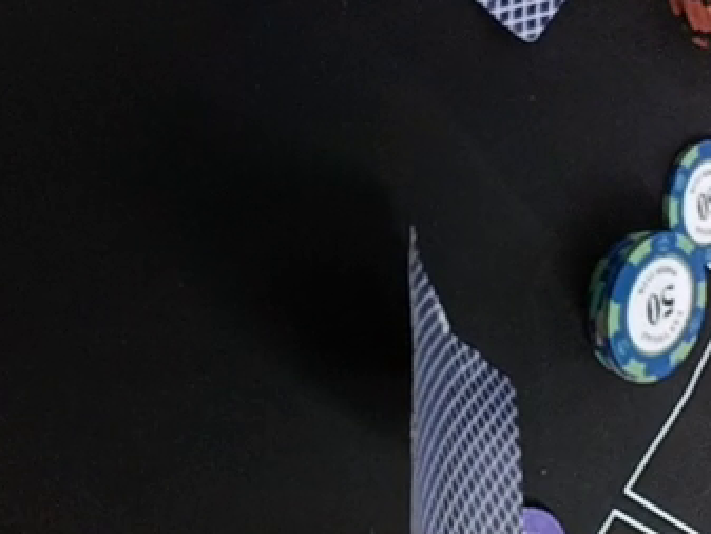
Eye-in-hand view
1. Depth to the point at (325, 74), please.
14.9cm.
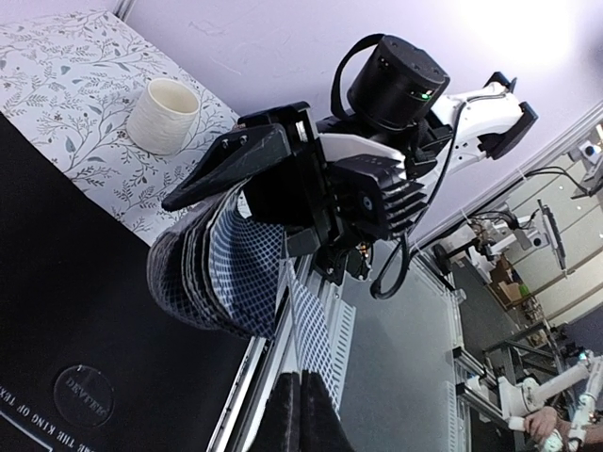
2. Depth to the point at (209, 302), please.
12.1cm.
